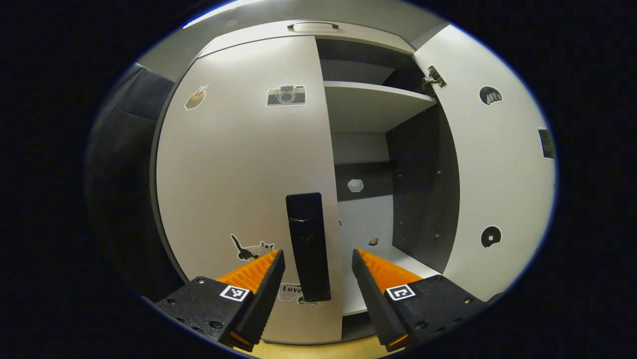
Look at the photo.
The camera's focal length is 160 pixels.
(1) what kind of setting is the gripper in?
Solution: It's indoors, right in front of a pale cabinet with stickers on its doors.
(2) Please report the distance between the lens and the point at (x=391, y=209). Report lengths in cm.
Solution: 51.1 cm
(3) I'd like to know which is nearer the camera: the point at (x=245, y=192) or the point at (x=435, y=205).
Solution: the point at (x=245, y=192)
(4) How far is the shelf @ (x=368, y=102) from where the picture was taken, in cm?
Solution: 26.5 cm
(5) Which one's further back, the point at (x=420, y=99) or the point at (x=188, y=202)?
Solution: the point at (x=420, y=99)
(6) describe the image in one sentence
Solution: A fisheye view shows a two-jaw gripper with orange inner parts facing a pale cabinet with stickers, its left door closed and its right door open onto mostly empty shelves.
